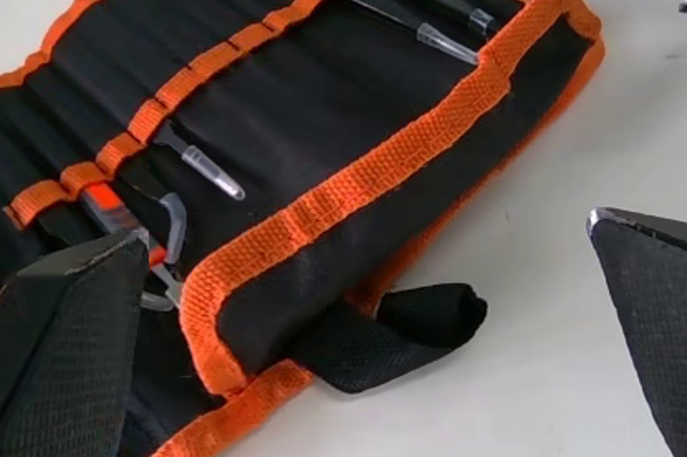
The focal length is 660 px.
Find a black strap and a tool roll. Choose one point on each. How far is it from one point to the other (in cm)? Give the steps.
Black strap: at (358, 351), depth ≈ 16.6 cm
Tool roll: at (272, 96), depth ≈ 21.0 cm
Difference in the image plane ≈ 7.4 cm
Depth difference = 21.0 - 16.6 = 4.4 cm
Straight-line distance = sqrt(difference in the image plane^2 + depth difference^2) = sqrt(7.4^2 + 4.4^2) = 8.6 cm
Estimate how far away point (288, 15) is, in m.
0.234
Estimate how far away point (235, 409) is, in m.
0.165
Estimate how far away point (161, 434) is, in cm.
16.1
